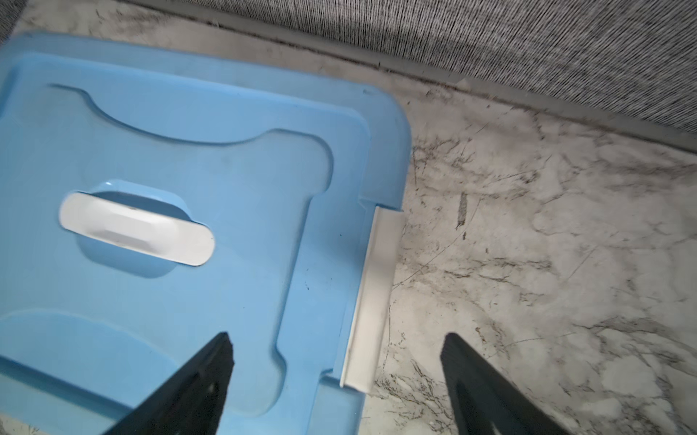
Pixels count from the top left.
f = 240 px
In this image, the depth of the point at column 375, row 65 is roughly 37 cm.
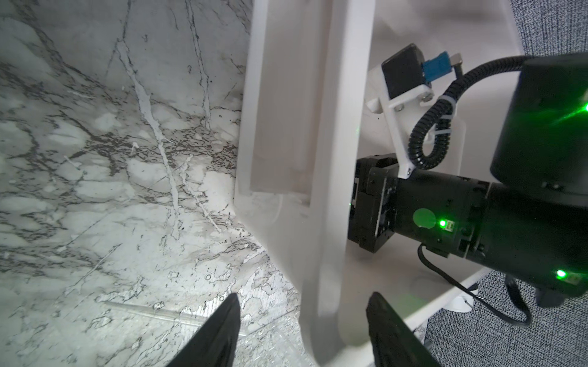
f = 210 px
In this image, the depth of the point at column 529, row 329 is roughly 51 cm.
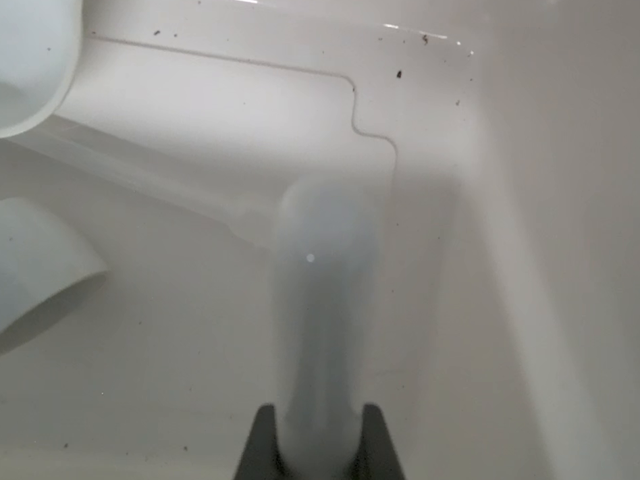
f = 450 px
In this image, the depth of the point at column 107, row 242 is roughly 18 cm.
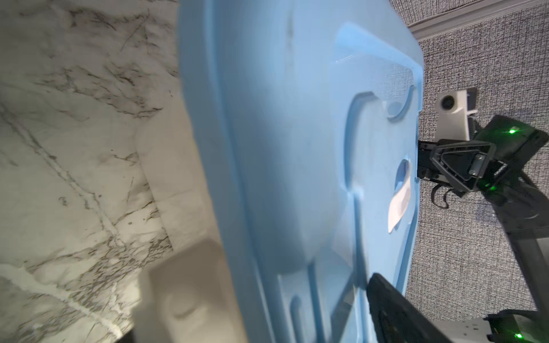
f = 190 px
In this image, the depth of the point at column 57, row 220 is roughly 13 cm.
